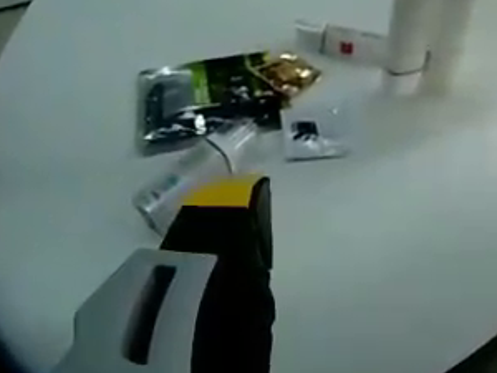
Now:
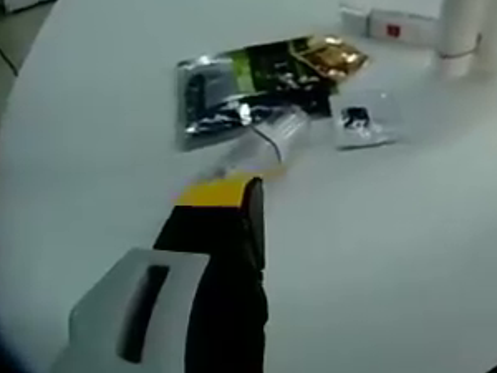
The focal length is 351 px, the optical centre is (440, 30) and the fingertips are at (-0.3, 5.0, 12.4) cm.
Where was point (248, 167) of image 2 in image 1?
[199, 175]
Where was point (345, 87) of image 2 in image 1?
[297, 101]
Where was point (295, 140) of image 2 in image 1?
[245, 150]
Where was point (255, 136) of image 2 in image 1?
[207, 146]
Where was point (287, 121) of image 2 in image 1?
[237, 133]
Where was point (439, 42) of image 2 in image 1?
[389, 59]
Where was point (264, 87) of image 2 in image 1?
[219, 99]
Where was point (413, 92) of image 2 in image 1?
[362, 107]
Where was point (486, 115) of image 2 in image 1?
[433, 131]
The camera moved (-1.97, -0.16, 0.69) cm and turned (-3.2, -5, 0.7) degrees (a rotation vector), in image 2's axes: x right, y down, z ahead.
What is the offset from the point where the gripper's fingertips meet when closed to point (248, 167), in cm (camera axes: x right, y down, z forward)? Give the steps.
In image 1: (199, 175)
Lens distortion: too large to triangulate
Depth: about 20.1 cm
Right of the camera: about -13.2 cm
Down from the camera: about 9.4 cm
Offset = (right, down, depth) - fingertips = (-13.2, 9.4, 20.1) - (-0.3, 5.0, 12.4) = (-12.9, 4.4, 7.7) cm
Would closing now pinch that exact spot? no
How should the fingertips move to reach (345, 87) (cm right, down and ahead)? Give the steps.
In image 1: (297, 101)
Lens distortion: too large to triangulate
Depth: about 32.2 cm
Right of the camera: about -9.1 cm
Down from the camera: about 5.3 cm
Offset = (right, down, depth) - fingertips = (-9.1, 5.3, 32.2) - (-0.3, 5.0, 12.4) = (-8.8, 0.3, 19.8) cm
Would closing now pinch that exact spot? no
